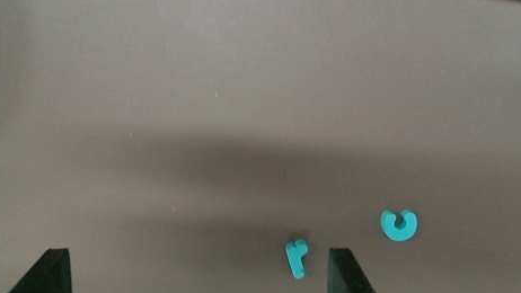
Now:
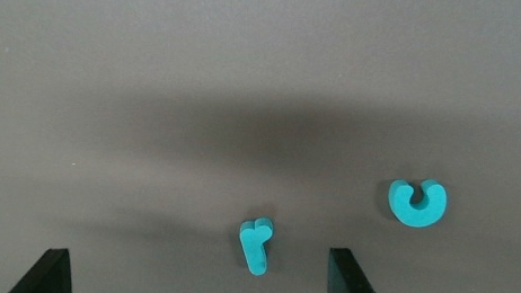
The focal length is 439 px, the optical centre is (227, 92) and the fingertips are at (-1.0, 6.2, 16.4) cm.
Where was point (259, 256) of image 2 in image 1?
[300, 265]
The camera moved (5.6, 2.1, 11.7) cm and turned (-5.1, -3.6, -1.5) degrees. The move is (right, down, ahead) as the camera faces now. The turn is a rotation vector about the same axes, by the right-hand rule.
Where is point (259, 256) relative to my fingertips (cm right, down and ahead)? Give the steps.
Same point in image 1: (300, 265)
Lens distortion: small
With the camera's turn undone = (300, 265) rotated by (5.1, 3.6, 1.5) degrees = (322, 225)
Parallax in x = 322 - 259 = 63 px
Pixels from centre = 322 - 227 = 95 px
Depth = (focal length × move right - pixels from centre × move ahead) / parallax = (439 × 5.6 - 95 × 11.7) / 63 = (2458.4 - 1111.5) / 63 = 1346.9 / 63 = 21.4 cm
Right of the camera = (x - centre x) × depth / focal length = (259 - 227) × 21.4 / 439 = 1.6 cm
Down from the camera = (y - centre y) × depth / focal length = (256 - 92) × 21.4 / 439 = 8.0 cm
Offset = (right, down, depth) - fingertips = (1.6, 8.0, 21.4) - (-1.0, 6.2, 16.4) = (2.6, 1.8, 5.0) cm
Is that point where the fingertips would close? no
